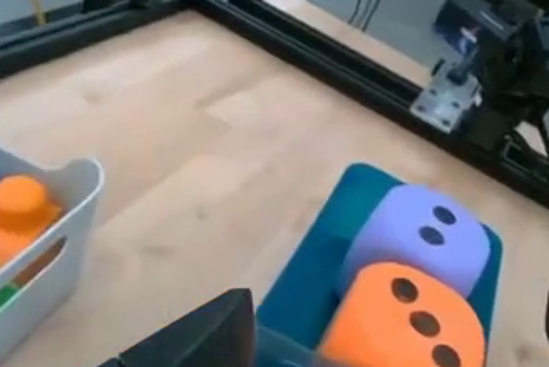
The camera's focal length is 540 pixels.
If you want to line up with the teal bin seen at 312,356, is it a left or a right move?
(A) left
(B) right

A

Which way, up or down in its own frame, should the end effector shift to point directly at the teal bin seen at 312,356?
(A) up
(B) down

B

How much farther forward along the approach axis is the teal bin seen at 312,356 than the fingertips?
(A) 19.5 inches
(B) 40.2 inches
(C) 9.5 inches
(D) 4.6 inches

D

